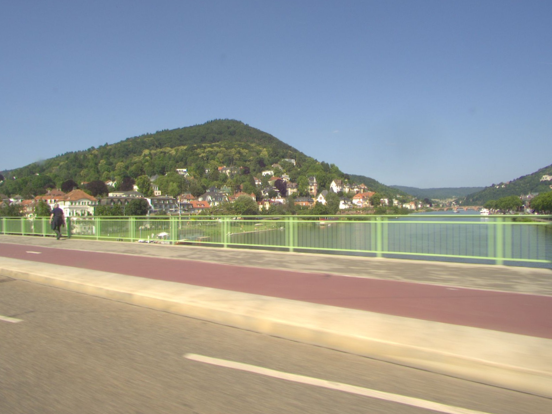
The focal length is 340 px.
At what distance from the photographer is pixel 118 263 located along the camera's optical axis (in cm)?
871

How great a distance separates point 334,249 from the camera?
9.42m

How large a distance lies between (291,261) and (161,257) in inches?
147

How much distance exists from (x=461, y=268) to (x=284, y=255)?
4210mm

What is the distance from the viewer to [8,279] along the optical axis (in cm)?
787

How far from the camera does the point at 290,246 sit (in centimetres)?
1014

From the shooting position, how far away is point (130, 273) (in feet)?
24.4

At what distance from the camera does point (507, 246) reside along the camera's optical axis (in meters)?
7.60

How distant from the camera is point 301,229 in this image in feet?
33.0

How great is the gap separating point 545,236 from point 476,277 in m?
1.80

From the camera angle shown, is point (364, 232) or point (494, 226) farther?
point (364, 232)

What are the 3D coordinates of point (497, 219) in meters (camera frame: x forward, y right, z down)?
(7.54, 4.64, 0.26)

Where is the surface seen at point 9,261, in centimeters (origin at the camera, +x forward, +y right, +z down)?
(927, -757, 148)

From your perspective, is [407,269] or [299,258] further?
[299,258]

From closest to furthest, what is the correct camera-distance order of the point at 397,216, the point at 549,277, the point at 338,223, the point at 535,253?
the point at 549,277 → the point at 535,253 → the point at 397,216 → the point at 338,223

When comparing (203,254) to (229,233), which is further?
(229,233)

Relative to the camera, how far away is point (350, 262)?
841 centimetres

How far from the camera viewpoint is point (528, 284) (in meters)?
6.04

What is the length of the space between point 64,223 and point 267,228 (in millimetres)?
11150

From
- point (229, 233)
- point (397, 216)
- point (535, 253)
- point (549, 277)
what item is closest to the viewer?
point (549, 277)

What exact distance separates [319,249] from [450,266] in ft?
10.6

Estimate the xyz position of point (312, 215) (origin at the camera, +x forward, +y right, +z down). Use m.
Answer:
(9.77, 1.01, 0.25)

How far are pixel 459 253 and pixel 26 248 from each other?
46.3 ft
